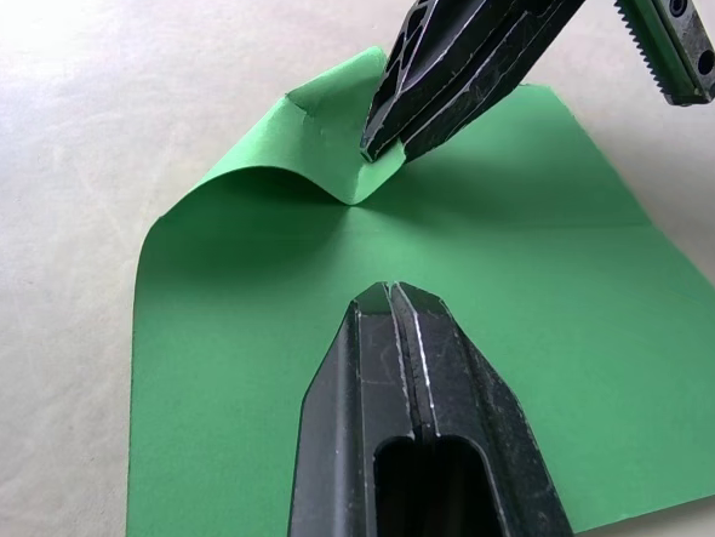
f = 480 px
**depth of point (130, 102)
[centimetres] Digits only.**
14.2

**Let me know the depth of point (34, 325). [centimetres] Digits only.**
9.4

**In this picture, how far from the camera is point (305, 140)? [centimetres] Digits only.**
13.0

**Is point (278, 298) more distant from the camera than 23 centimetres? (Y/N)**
N

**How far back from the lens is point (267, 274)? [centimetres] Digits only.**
10.9

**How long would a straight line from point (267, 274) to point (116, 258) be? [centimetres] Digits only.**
3.4

